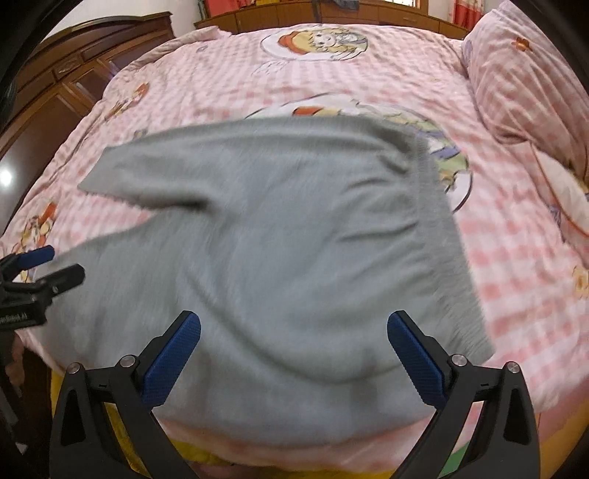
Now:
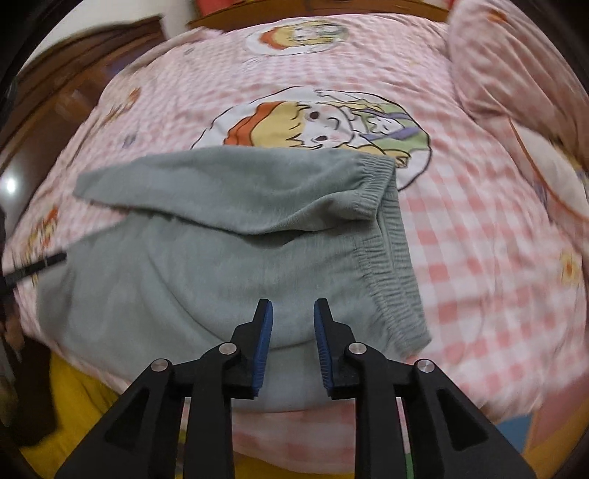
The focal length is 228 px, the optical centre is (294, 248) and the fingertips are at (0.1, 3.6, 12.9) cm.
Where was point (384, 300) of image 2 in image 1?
[458, 316]
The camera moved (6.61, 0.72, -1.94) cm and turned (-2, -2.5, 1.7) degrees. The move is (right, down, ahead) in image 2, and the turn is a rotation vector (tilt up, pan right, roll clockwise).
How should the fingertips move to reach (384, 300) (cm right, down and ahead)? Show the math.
Same point in image 1: (458, 316)
Lens distortion: too large to triangulate
Depth by eye ≈ 14.1 cm
Right of the camera ≈ 6.0 cm
Down from the camera ≈ 3.5 cm
Offset = (right, down, depth) − fingertips = (6.0, 3.5, 14.1) − (0.1, 3.6, 12.9) = (5.9, -0.1, 1.2) cm
Is that point where the fingertips would close? no
